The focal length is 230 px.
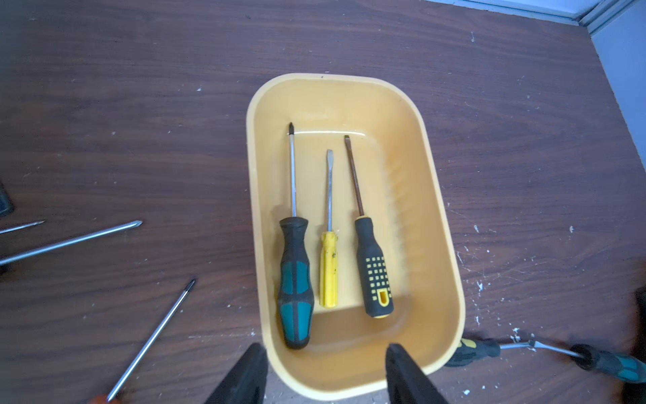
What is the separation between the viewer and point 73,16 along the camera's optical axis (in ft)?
0.789

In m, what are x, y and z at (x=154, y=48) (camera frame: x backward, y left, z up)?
(-0.252, 0.188, 0.176)

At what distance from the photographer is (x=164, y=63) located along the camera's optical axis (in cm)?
25.1

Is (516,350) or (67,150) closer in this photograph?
(67,150)

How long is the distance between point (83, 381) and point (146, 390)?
0.047 m

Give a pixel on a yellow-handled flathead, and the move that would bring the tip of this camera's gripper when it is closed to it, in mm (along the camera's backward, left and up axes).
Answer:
(330, 269), offset (-122, -7, 4)

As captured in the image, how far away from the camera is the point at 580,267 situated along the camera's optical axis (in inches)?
12.51

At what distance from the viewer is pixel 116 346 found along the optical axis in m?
0.187

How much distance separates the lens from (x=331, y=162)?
0.853 feet

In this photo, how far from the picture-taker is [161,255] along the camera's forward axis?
209mm

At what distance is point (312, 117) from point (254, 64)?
10.3 centimetres

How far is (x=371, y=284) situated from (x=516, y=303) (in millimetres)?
213

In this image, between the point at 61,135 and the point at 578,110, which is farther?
the point at 578,110

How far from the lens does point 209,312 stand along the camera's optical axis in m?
0.207

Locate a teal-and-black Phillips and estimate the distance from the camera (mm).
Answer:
(296,280), 196 mm

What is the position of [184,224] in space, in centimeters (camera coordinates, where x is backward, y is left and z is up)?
(-21.9, 13.3, -0.6)

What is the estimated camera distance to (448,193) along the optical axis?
29.5 cm

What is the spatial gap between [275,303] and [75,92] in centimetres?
27.6

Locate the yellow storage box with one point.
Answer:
(416,196)

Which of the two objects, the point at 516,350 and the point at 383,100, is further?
the point at 516,350

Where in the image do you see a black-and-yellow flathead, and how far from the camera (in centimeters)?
[373,269], 21.6 centimeters
